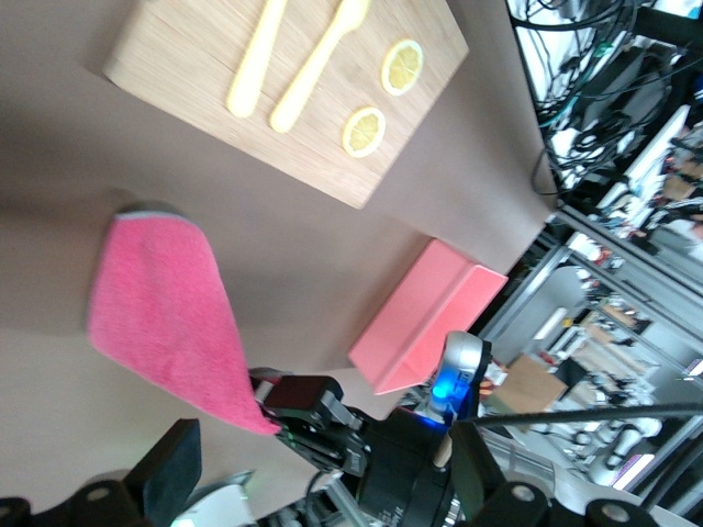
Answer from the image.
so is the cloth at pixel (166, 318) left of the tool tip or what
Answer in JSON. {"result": true}
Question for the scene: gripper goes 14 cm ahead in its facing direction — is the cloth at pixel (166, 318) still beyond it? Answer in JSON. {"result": true}
